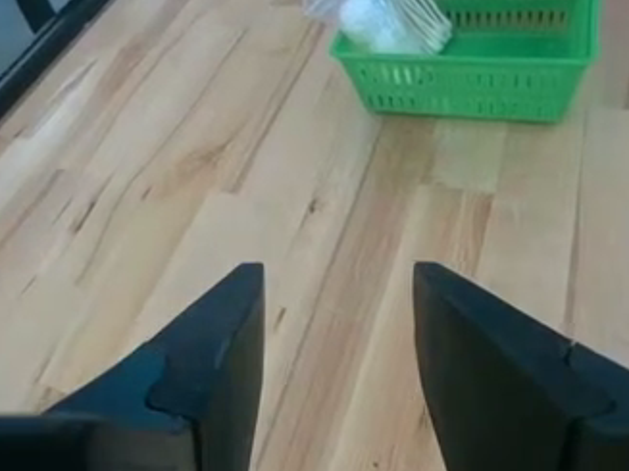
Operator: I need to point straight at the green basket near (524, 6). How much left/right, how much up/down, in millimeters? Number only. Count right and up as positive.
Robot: [+151, +23]
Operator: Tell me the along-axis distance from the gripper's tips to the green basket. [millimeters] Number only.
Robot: 352
